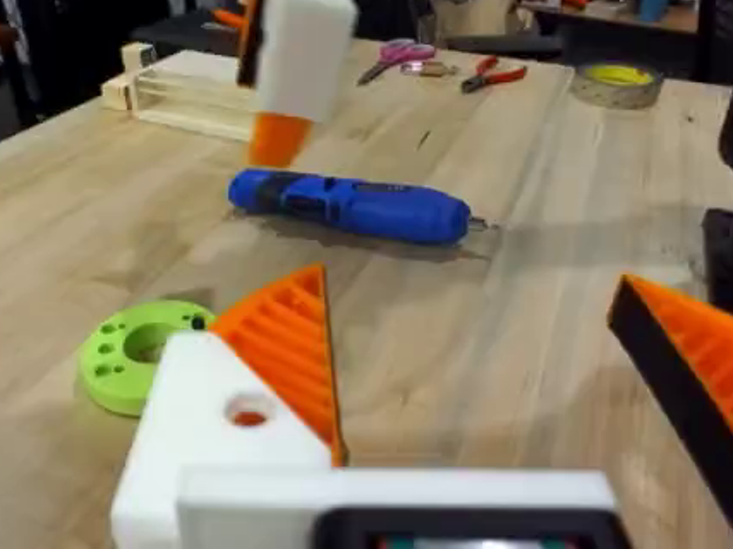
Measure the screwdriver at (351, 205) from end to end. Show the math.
True span: about 22.3 cm
Endpoints: (231, 188), (485, 224)
Span in pixels = sqrt((485 - 231)^2 + (224 - 188)^2) = 257 px
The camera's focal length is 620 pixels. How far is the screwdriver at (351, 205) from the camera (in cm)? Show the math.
Depth = focal length * true span / span in pixels = 620 * 22.3 / 257 = 53.8 cm
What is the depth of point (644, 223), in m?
0.546
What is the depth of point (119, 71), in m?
2.304
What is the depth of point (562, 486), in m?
0.106
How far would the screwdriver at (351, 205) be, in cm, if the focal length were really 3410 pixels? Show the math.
Depth = focal length * true span / span in pixels = 3410 * 22.3 / 257 = 295.9 cm
